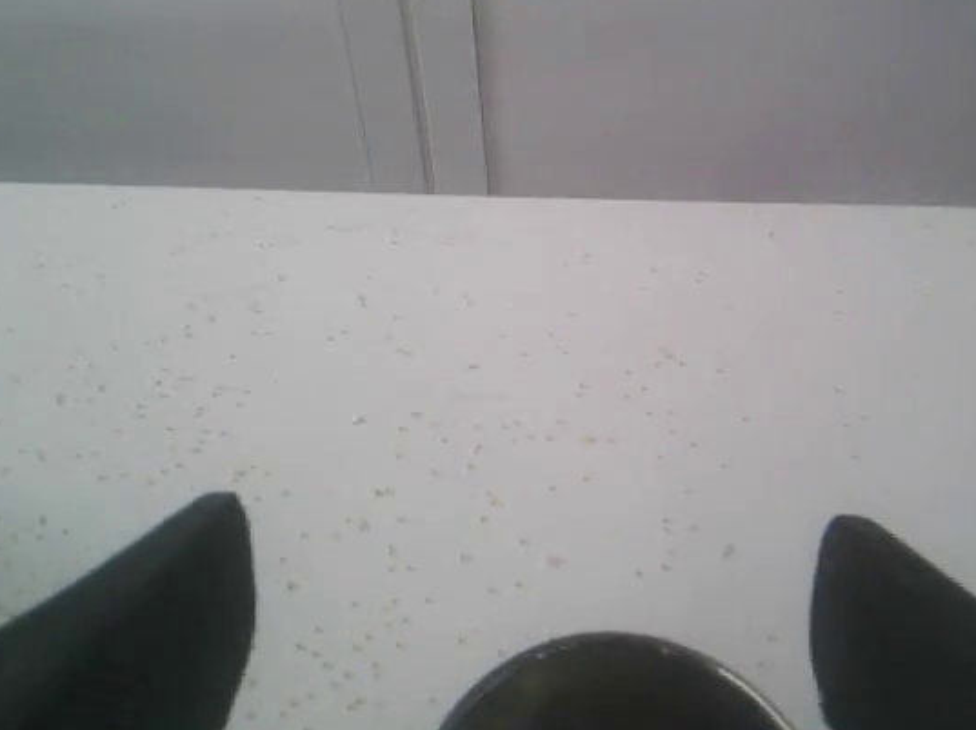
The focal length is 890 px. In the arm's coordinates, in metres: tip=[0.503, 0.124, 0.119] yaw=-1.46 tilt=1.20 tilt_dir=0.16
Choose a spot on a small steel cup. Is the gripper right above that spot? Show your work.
Small steel cup: at (615, 723)
Spot straight below the gripper: below the image
Gap right in the image ~ 0.009 m
Gap up in the image ~ 0.011 m
Image right, in the arm's axes = (cos(yaw), sin(yaw)) = (cos(-1.46), sin(-1.46)) = (0.111, -0.994)
Image up, in the arm's axes = (-sin(yaw), cos(yaw)) = (0.994, 0.111)
Move = gap right * image right + gap up * image up = 0.009 * (0.111, -0.994) + 0.011 * (0.994, 0.111) = (0.012, -0.008) m
New position = tip + move = (0.503, 0.124) + (0.012, -0.008) = (0.515, 0.116) m
Length of the move = sqrt(0.012**2 + (-0.008)**2) = 0.014 m
Lined up (within 0.02 m)? 0.014 < 0.02, so yes
